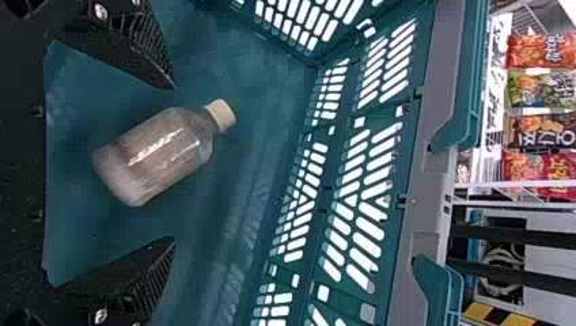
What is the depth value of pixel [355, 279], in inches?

9.4

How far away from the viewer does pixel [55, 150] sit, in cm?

28.2

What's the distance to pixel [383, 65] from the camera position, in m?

0.305

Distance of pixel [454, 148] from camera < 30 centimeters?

yes

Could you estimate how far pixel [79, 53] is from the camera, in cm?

29.7

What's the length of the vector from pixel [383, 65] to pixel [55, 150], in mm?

336

